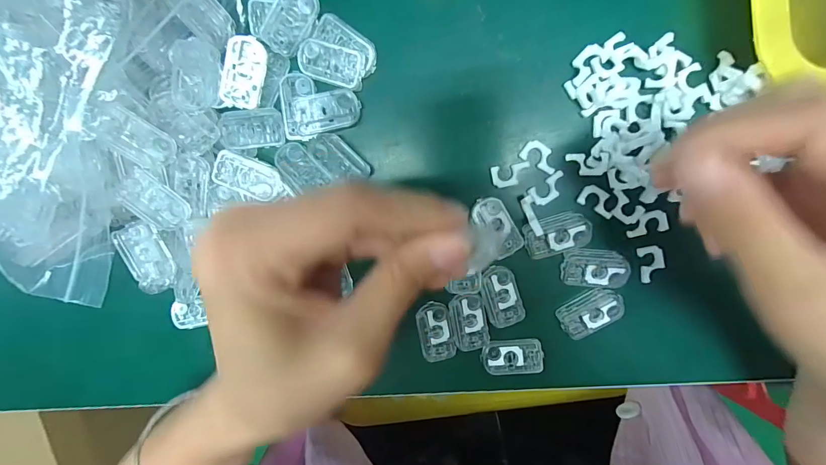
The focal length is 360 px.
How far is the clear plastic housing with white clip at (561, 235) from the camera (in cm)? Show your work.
Edges: (524, 245), (592, 226)
True size ≈ 4.1 cm
Apparent size = √((592 − 524)² + (245 − 226)²) = 71 px
Depth = focal length × true size / apparent size = 360 × 4.1 / 71 = 20.8 cm
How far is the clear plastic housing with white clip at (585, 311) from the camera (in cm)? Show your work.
Edges: (561, 327), (621, 296)
True size ≈ 4.1 cm
Apparent size = √((621 − 561)² + (327 − 296)²) = 68 px
Depth = focal length × true size / apparent size = 360 × 4.1 / 68 = 21.7 cm
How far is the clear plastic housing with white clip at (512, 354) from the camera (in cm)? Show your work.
Edges: (481, 359), (544, 355)
True size ≈ 3.9 cm
Apparent size = √((544 − 481)² + (359 − 355)²) = 63 px
Depth = focal length × true size / apparent size = 360 × 3.9 / 63 = 22.3 cm
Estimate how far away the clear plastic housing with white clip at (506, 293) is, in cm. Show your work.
Edges: (491, 266), (509, 326)
True size ≈ 3.8 cm
Apparent size = √((509 − 491)² + (326 − 266)²) = 63 px
Depth = focal length × true size / apparent size = 360 × 3.8 / 63 = 21.7 cm
